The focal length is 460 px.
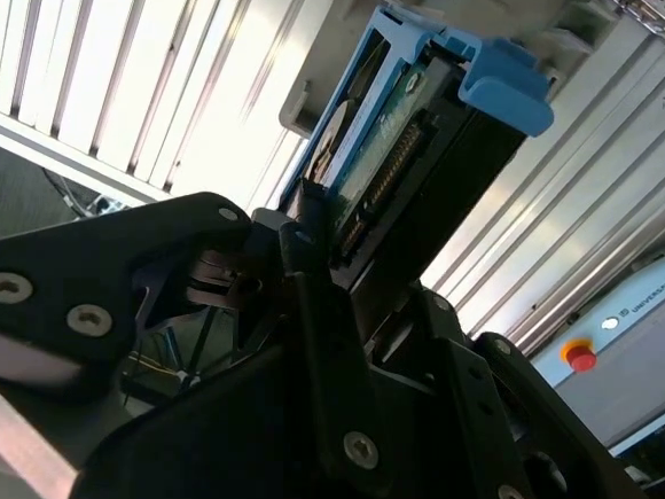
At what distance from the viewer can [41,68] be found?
1.360 ft

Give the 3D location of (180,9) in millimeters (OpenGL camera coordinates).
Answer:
(-132, 208, -391)

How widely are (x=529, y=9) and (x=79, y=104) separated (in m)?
0.42

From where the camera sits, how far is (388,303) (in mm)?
127

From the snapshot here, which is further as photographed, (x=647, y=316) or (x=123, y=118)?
(x=647, y=316)

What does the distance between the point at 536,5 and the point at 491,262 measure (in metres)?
0.26

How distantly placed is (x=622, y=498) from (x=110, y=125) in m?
0.48

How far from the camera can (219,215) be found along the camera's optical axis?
0.11m

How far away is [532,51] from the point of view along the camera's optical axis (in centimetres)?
40.1

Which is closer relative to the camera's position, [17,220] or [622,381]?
[622,381]

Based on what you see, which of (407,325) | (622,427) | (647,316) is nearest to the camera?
(407,325)

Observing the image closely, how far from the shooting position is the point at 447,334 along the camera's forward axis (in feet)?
0.37

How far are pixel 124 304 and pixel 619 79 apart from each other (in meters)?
0.48

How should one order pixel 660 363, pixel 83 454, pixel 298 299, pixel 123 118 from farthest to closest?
pixel 660 363, pixel 123 118, pixel 298 299, pixel 83 454

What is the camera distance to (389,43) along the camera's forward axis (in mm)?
159

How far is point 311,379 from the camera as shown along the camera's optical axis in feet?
0.24

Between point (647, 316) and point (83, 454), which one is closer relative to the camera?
point (83, 454)

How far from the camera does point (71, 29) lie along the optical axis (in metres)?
0.40

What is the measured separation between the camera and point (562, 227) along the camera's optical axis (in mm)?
496

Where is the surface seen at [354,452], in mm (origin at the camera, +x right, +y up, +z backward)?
(3, -29, -63)

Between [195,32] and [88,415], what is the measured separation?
1.345ft

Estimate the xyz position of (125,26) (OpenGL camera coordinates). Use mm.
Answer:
(-184, 197, -398)
